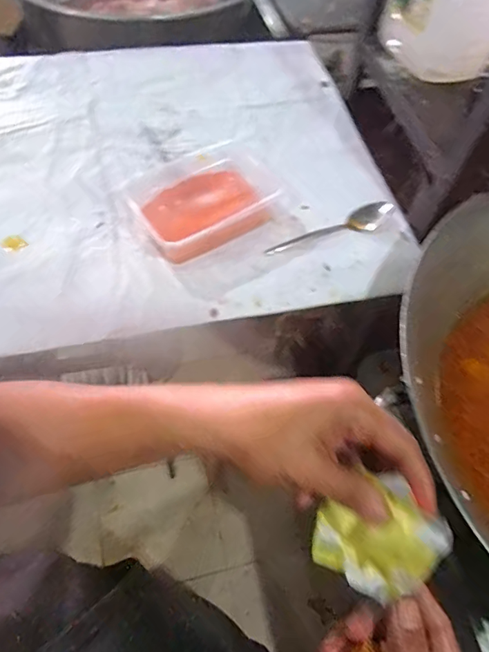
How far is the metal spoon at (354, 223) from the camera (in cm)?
57.9
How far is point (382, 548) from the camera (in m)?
0.251
